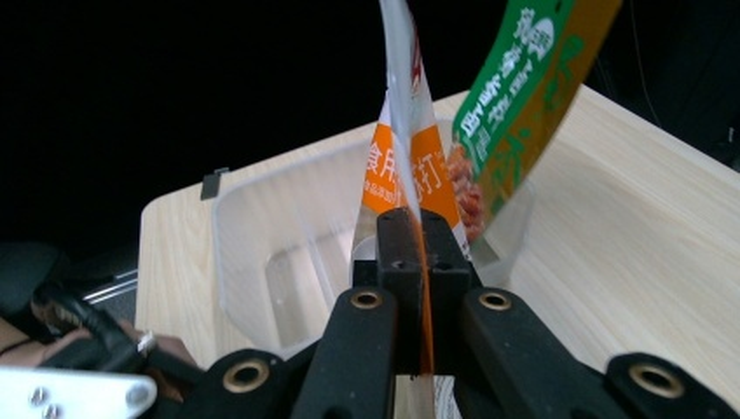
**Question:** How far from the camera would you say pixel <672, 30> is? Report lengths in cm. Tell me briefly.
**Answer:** Measured from the camera, pixel <672, 30> is 108.5 cm away.

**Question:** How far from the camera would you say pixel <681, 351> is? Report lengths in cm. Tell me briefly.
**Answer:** Measured from the camera, pixel <681, 351> is 27.5 cm away.

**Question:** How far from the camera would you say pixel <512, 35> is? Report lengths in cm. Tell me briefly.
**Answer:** Measured from the camera, pixel <512, 35> is 28.6 cm away.

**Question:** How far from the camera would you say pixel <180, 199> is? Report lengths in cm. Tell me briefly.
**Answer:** Measured from the camera, pixel <180, 199> is 46.8 cm away.

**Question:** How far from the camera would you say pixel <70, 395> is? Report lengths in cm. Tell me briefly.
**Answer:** Measured from the camera, pixel <70, 395> is 12.7 cm away.

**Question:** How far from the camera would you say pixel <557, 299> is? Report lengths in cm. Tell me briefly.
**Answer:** Measured from the camera, pixel <557, 299> is 31.6 cm away.

